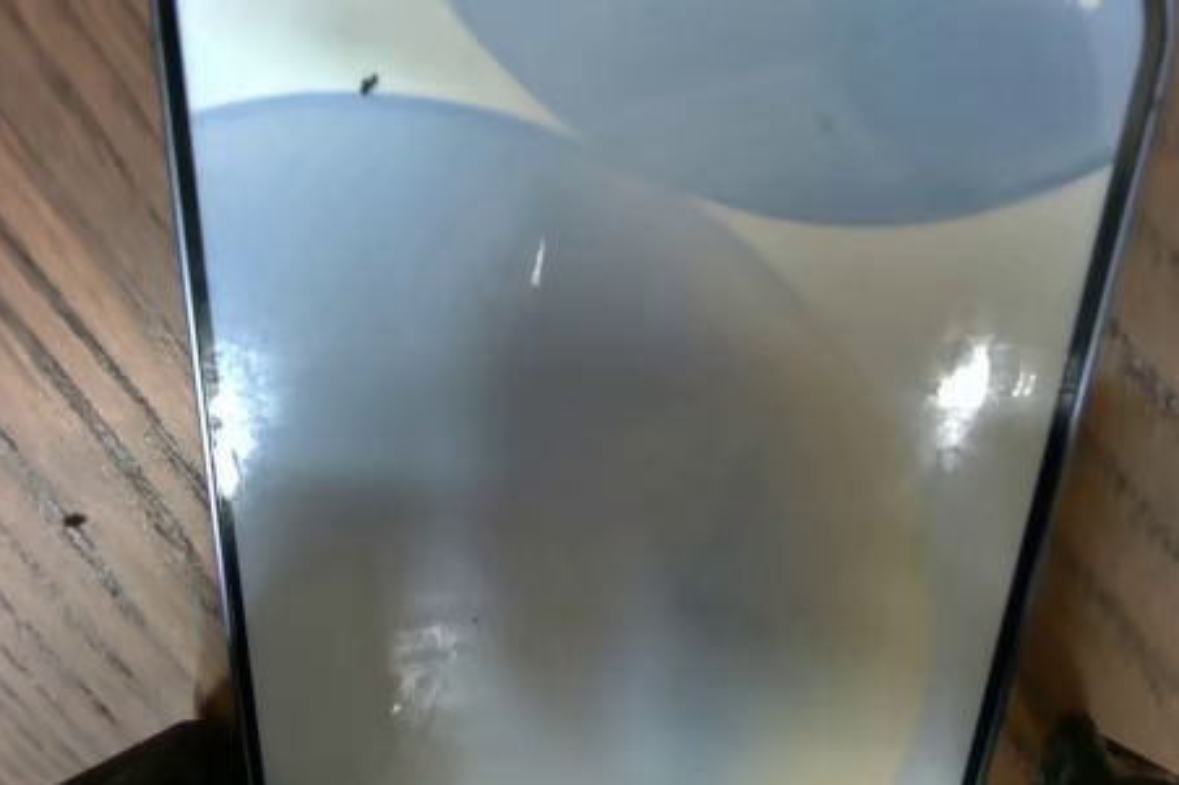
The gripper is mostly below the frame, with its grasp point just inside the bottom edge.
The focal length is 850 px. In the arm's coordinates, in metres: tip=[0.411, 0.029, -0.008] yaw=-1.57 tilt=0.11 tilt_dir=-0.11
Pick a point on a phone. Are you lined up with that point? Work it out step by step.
Phone: pixel (648, 262)
Going straight down, the gripper lands at: (638, 769)
Offset right in the image ≈ 0.001 m
Offset up in the image ≈ 0.056 m
Image right, in the arm's axes = (cos(yaw), sin(yaw)) = (cos(-1.57), sin(-1.57)) = (0.001, -1.000)
Image up, in the arm's axes = (-sin(yaw), cos(yaw)) = (1.000, 0.001)
Move = offset right × image right + offset up × image up = 0.001 × (0.001, -1.000) + 0.056 × (1.000, 0.001) = (0.056, -0.001) m
New position = tip + move = (0.411, 0.029) + (0.056, -0.001) = (0.467, 0.028) m
Length of the move = √(0.056² + (-0.001)²) = 0.056 m
Lined up (within 0.02 m)? 0.056 ≥ 0.02, so no
